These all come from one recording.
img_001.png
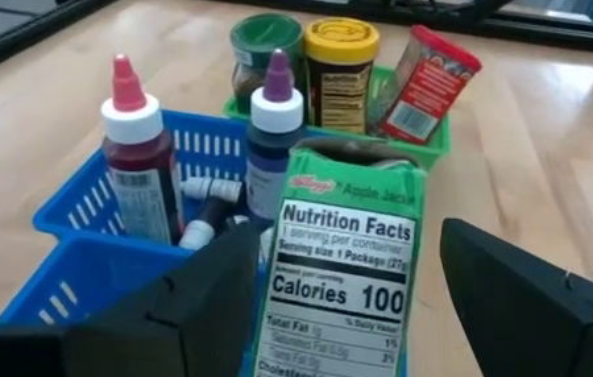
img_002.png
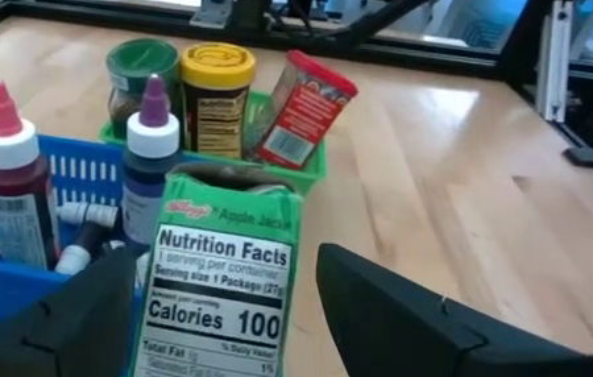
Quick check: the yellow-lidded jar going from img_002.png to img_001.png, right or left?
Right.
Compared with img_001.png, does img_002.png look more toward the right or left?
Right.
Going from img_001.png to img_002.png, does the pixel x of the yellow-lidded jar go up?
No.
